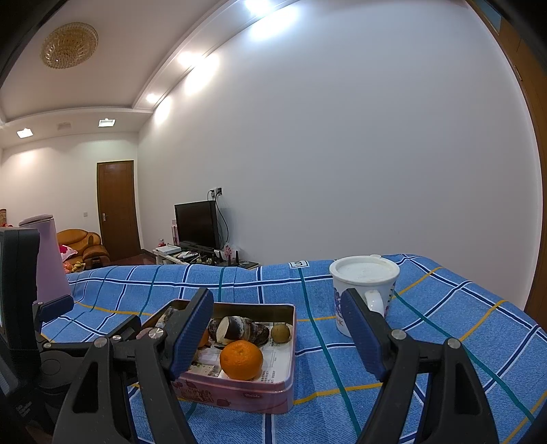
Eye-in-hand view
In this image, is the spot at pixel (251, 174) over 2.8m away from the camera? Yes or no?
No.
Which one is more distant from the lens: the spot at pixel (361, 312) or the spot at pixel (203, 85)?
spot at pixel (203, 85)
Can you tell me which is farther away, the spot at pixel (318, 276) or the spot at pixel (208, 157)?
spot at pixel (208, 157)
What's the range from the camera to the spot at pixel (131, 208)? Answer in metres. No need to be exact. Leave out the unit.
3.7
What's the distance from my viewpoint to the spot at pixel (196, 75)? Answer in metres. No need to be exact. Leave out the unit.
2.0
